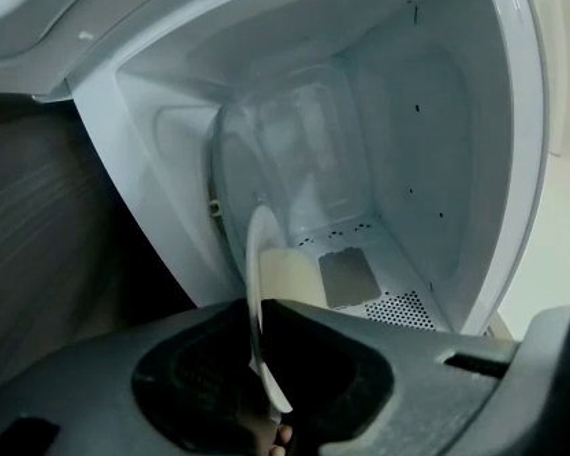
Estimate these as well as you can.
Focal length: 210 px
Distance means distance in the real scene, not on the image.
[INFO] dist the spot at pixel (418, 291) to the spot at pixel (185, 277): 256 mm
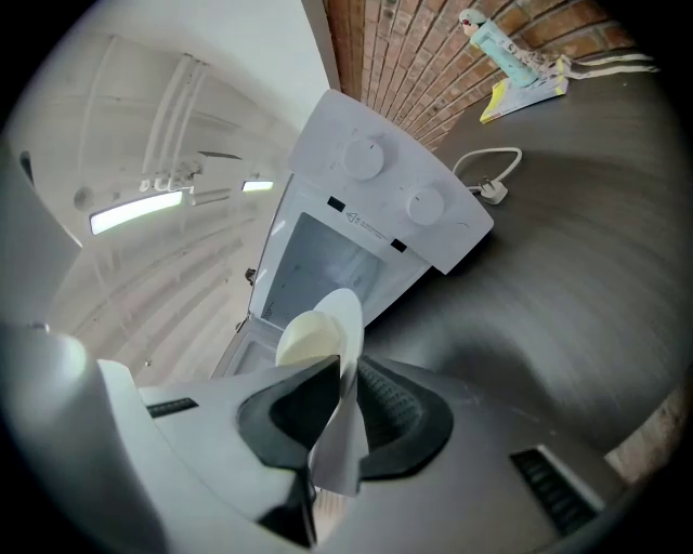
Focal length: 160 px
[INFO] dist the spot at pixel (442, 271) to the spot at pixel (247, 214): 5655 mm
